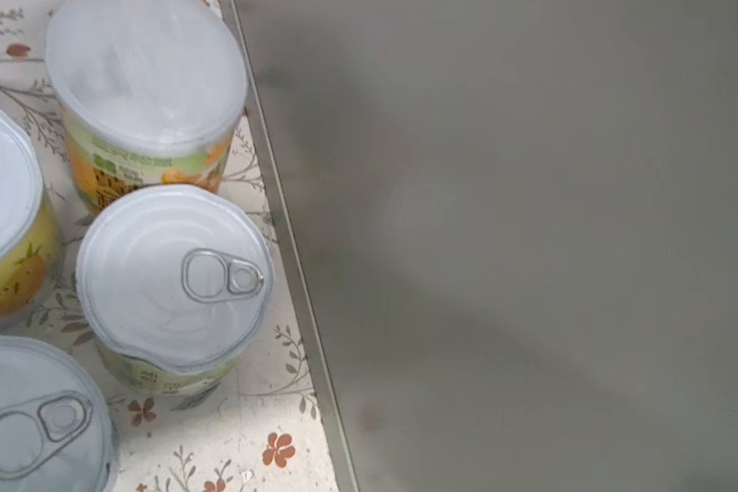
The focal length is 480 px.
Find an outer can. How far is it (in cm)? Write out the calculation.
Pixel: (173, 259)
Edges: (89, 322), (270, 255)
Size in pixels = √((270 - 89)² + (322 - 255)²) = 193 px
Physical size ≈ 7.4 cm
Depth = focal length · physical size / size in pixels = 480 · 7.4 / 193 = 18.4 cm
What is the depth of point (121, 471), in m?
0.216
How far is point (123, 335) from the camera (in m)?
0.178
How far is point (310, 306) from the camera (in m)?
0.255
